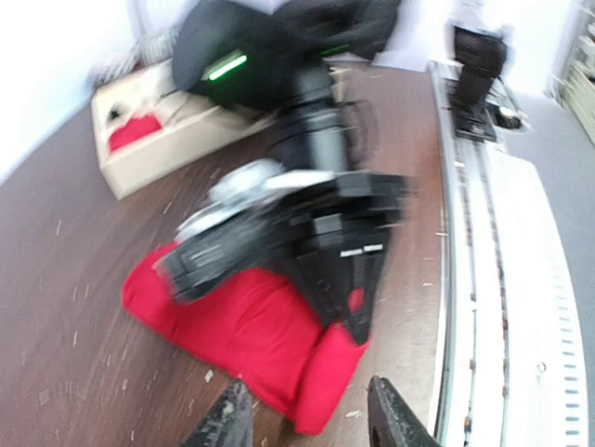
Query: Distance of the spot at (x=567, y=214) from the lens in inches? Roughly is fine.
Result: 11 inches.
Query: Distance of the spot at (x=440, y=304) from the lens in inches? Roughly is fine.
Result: 9 inches.
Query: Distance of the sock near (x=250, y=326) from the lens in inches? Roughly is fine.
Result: 8 inches.
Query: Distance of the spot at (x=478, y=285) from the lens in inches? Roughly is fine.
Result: 9 inches.
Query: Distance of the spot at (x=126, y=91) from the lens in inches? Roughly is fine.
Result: 18 inches.
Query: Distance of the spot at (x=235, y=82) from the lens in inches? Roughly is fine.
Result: 6 inches.
